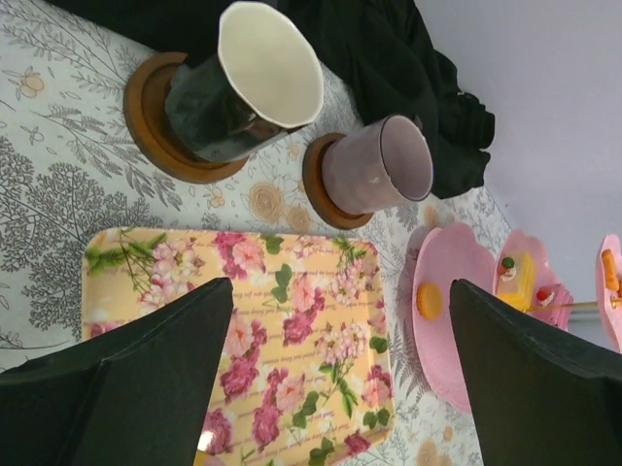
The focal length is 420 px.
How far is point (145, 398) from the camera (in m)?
0.086
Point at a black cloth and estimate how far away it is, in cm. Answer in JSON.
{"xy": [367, 36], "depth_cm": 52.2}
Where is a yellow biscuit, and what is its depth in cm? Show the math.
Pixel: (430, 300)
Edges: (429, 282), (429, 319)
Apparent size = 319 - 282 = 37 px
Real size ≈ 4.8 cm
Distance from the camera = focal length * real size / apparent size = 420 * 4.8 / 37 = 54.5 cm
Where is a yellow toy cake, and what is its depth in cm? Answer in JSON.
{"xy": [516, 271], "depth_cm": 48.9}
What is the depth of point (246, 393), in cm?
33.9
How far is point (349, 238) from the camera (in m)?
0.446
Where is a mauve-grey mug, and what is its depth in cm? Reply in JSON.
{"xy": [378, 174], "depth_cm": 38.4}
